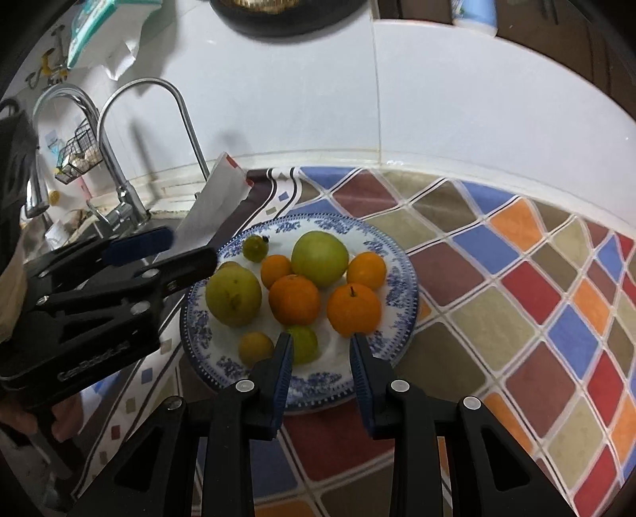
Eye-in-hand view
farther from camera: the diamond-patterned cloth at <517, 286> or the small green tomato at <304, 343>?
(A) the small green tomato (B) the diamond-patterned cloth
B
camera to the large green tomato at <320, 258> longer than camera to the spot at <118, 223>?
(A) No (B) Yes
A
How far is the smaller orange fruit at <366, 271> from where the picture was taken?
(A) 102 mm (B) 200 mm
B
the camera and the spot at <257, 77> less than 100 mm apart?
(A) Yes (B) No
B
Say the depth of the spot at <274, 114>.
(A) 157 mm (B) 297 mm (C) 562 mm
B
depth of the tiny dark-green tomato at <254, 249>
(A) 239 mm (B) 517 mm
A
